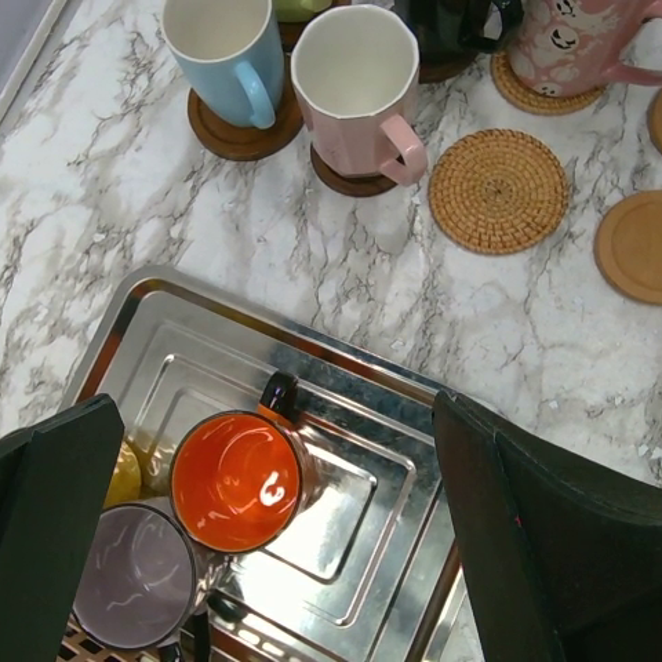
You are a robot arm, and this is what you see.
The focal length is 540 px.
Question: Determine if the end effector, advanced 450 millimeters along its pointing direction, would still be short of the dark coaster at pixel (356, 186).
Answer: Nope

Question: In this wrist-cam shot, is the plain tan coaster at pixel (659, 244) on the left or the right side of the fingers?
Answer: Right

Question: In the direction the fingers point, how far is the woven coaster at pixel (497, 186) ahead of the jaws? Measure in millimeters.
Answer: 288 millimeters

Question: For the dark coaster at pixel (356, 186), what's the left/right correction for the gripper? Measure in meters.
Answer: 0.056 meters to the right

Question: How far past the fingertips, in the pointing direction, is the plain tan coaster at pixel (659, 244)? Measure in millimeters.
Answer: 230 millimeters

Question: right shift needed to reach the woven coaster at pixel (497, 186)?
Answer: Yep

